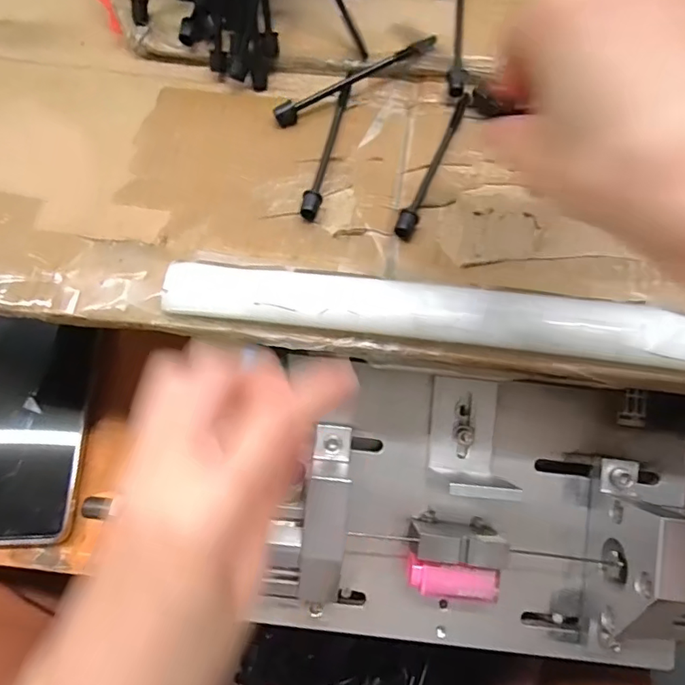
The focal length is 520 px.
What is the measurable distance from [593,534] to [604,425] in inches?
2.56

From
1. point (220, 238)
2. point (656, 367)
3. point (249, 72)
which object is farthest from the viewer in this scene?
point (249, 72)

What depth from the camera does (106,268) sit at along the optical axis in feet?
0.833

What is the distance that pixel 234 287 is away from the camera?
0.776ft

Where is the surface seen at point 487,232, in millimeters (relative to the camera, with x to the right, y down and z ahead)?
(74, -56, 263)

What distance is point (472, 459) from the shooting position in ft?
1.000

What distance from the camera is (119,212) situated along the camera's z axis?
26.8 centimetres

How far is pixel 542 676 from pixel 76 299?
1.590 ft

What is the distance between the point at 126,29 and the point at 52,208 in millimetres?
120

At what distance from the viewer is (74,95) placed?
0.295m

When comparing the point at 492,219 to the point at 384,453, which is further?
the point at 384,453

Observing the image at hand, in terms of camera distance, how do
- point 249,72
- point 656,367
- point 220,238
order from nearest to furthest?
1. point 656,367
2. point 220,238
3. point 249,72

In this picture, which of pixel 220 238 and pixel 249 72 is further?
pixel 249 72

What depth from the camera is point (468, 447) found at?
0.305 metres

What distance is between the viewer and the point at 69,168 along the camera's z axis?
0.277 meters

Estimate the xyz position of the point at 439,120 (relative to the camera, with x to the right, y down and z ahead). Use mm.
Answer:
(54, -124, 288)

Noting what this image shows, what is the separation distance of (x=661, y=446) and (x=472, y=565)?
0.462 ft

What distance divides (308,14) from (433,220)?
15.0 centimetres

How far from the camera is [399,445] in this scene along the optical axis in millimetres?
311

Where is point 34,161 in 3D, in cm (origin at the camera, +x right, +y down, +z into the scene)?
(-16.6, -9.8, 27.8)

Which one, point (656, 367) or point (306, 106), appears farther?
point (306, 106)

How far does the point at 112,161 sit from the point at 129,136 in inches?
0.71

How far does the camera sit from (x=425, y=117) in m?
0.290
